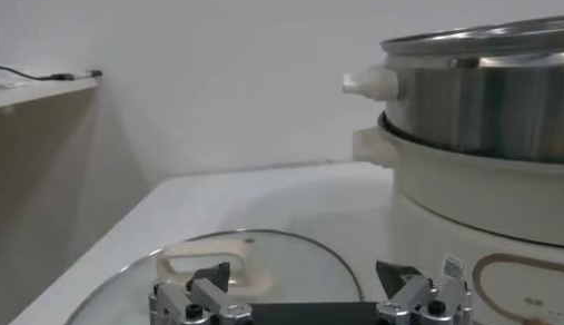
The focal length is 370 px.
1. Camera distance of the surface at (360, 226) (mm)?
about 467 mm
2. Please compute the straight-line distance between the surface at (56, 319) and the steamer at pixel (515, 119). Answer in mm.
about 439 mm
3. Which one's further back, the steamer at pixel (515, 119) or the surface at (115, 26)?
the surface at (115, 26)
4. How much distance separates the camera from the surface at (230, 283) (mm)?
about 338 mm
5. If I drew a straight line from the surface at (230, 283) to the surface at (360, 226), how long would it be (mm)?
about 200 mm
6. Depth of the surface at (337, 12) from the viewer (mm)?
about 636 mm
